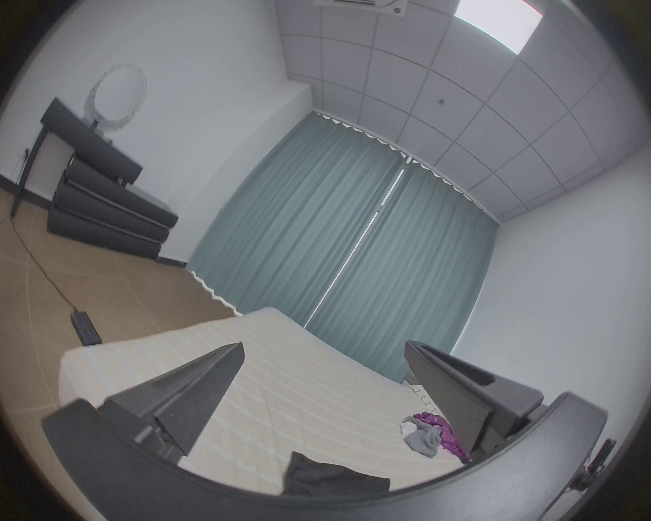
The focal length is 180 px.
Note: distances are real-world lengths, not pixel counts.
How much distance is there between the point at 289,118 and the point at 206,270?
88.16 inches

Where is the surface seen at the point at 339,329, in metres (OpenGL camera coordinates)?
(0.148, -0.714, -1.768)

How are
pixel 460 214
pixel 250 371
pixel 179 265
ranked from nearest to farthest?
pixel 250 371, pixel 179 265, pixel 460 214

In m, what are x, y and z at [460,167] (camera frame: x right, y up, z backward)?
(1.676, 1.159, -1.684)

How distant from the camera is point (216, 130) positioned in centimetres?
123.1

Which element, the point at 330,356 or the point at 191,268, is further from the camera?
the point at 191,268

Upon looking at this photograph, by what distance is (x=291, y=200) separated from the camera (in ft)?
6.499

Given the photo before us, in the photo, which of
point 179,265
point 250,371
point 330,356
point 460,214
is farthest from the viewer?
point 460,214

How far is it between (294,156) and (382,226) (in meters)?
1.438

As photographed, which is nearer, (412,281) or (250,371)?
(250,371)

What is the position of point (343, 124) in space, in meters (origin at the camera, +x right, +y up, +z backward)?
(0.265, 1.982, -2.164)

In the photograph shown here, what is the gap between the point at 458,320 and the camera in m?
1.723

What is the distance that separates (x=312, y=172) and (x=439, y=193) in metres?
1.657

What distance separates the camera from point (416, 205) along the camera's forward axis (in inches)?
76.50

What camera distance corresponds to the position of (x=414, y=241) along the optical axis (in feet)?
6.160

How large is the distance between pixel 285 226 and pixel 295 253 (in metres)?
0.337

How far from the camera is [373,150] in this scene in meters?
2.077

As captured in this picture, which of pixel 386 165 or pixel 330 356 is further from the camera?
pixel 386 165

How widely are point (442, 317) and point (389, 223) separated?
4.112ft

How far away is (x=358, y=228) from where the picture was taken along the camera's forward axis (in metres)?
1.912

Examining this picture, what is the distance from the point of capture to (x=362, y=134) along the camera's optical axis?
2126 millimetres

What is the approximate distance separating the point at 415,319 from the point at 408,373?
65.2cm

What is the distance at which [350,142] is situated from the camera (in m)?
2.105
